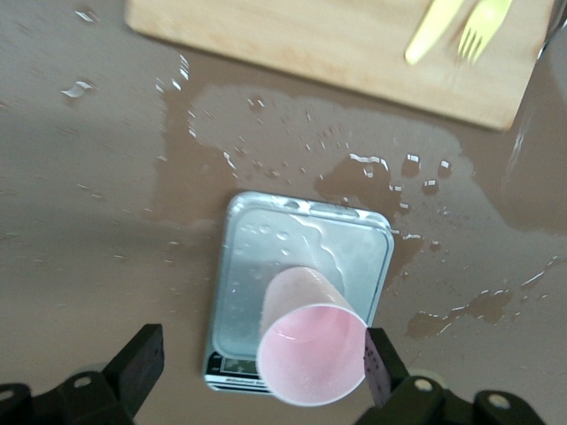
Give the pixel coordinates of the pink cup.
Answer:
(312, 350)

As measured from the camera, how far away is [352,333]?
250mm

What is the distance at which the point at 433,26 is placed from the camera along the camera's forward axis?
10.69 inches

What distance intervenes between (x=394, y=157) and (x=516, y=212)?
5.73 inches

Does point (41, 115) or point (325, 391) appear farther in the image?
point (41, 115)

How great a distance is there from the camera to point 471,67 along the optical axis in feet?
0.936

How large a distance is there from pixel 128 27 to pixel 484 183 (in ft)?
1.127

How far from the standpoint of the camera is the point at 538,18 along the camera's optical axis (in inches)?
11.00

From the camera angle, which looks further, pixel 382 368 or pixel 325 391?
pixel 325 391

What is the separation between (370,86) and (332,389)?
23.5 cm

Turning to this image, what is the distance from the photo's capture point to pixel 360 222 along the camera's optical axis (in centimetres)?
29.2

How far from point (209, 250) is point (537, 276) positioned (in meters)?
0.348

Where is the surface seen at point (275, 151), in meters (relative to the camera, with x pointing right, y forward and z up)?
(-0.010, 0.303, 0.057)

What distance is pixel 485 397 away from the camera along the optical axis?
97 mm

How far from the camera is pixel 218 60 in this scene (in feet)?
0.915

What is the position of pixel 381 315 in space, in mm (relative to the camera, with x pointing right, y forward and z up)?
(100, 359, -104)

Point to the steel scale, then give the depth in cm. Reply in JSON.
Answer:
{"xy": [258, 257], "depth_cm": 28.6}

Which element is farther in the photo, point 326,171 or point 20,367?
point 20,367

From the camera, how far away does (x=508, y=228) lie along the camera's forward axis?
1.145 ft
